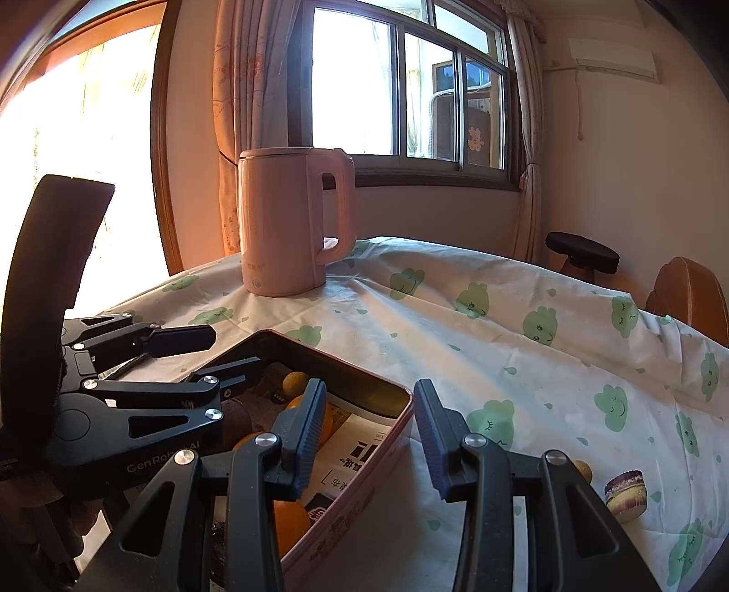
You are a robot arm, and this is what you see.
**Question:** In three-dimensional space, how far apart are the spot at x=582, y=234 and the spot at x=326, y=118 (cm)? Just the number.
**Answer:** 209.0

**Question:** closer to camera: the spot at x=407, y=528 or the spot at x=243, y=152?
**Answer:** spot at x=407, y=528

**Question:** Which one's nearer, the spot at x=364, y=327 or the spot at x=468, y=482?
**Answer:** spot at x=468, y=482

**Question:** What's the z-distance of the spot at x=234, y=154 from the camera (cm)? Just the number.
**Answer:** 75.3

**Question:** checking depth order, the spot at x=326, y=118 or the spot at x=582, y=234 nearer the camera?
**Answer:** spot at x=326, y=118

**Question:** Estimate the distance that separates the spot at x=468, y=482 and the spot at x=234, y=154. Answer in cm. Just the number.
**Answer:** 102.3

